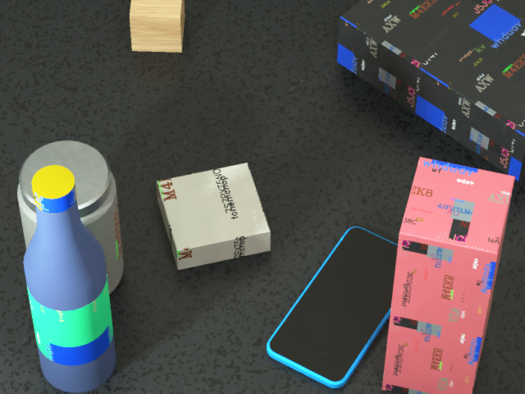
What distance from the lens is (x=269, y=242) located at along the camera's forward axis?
1.486 m

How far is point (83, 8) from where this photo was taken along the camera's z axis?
166.5cm

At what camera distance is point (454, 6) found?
1.586 metres

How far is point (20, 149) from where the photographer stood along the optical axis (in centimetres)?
156.1

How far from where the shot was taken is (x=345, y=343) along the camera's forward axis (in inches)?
56.31

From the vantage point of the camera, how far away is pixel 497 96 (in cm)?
152.2

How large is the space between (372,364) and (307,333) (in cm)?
5.8

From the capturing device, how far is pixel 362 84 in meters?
1.610

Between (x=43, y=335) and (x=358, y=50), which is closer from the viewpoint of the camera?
(x=43, y=335)

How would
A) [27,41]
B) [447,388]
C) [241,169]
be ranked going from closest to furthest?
[447,388] → [241,169] → [27,41]

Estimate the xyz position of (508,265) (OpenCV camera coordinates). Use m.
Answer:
(0.205, 0.057, 1.488)

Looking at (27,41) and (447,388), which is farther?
(27,41)

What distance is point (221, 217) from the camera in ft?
4.862

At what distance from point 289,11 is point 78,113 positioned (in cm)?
22.7

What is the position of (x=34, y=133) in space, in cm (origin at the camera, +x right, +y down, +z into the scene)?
(-20.0, -5.6, 157.3)

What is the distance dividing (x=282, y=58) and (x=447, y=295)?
16.04 inches

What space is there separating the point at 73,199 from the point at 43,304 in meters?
0.108

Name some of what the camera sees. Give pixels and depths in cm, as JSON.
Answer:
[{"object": "box", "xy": [213, 216], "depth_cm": 148.2}]
